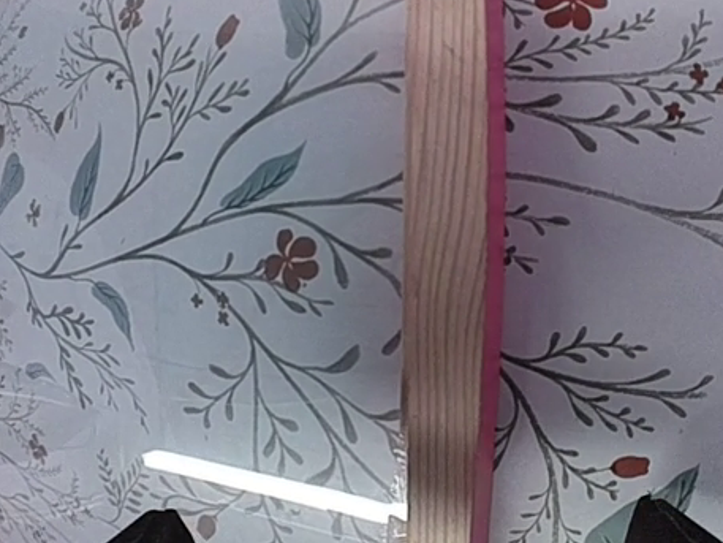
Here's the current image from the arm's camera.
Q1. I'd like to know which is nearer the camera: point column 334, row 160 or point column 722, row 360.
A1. Point column 722, row 360

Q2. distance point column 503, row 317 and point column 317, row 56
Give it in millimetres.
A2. 78 millimeters

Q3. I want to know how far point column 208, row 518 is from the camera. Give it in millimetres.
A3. 157 millimeters

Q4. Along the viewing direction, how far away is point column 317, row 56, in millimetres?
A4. 128 millimeters

